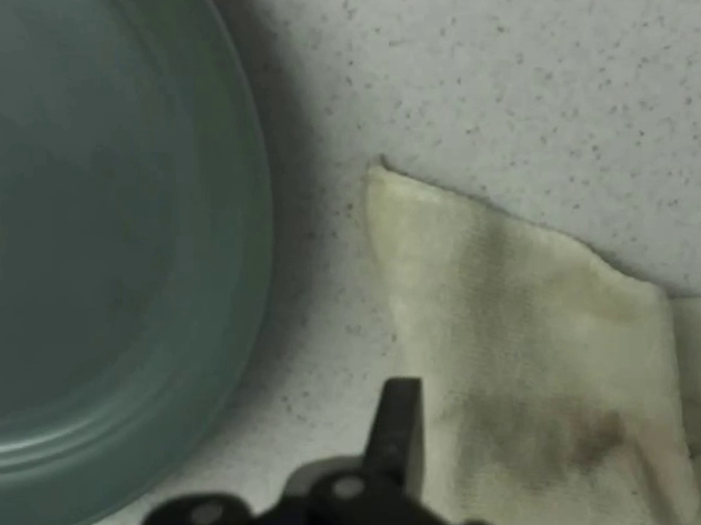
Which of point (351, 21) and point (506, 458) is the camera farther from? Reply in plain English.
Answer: Point (506, 458) is the more distant one.
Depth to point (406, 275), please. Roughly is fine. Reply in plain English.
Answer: Looks like 26 cm.
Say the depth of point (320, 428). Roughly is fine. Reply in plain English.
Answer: Its depth is about 30 cm.
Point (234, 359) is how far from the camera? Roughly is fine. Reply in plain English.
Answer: The depth is 26 cm.
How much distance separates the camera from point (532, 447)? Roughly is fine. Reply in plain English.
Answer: Point (532, 447) sits about 29 cm away.
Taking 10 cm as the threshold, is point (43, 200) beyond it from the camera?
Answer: Yep.
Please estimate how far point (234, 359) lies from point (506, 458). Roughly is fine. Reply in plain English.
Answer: roughly 10 cm
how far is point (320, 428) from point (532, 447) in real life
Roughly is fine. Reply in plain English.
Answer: Around 8 cm.
